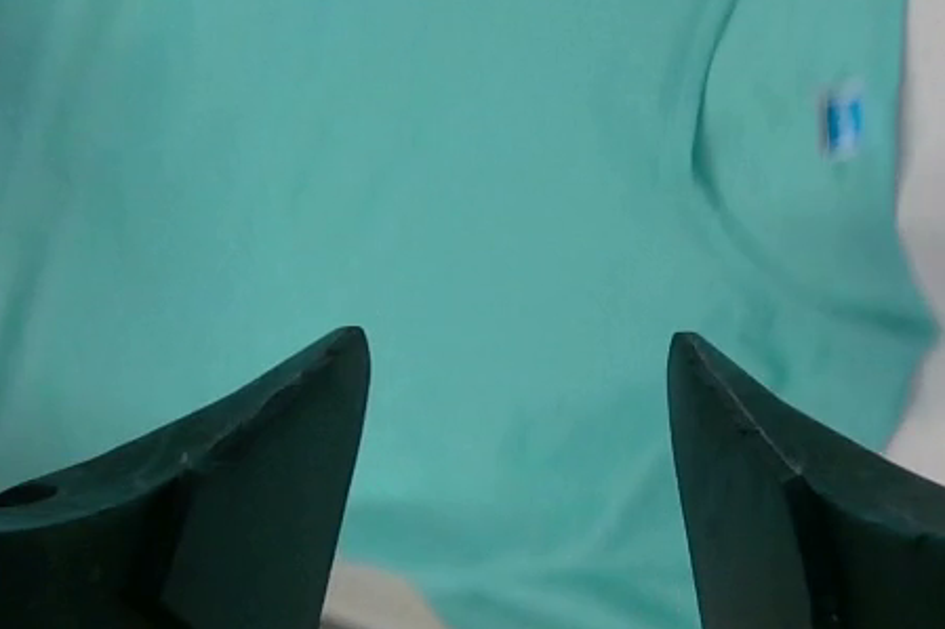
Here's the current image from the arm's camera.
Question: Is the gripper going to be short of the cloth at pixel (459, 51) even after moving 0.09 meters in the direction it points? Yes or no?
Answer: Yes.

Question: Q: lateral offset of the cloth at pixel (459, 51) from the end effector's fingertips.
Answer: 0.034 meters left, approximately.

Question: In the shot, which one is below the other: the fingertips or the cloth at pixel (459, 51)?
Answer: In the shot, the fingertips are below the cloth at pixel (459, 51).

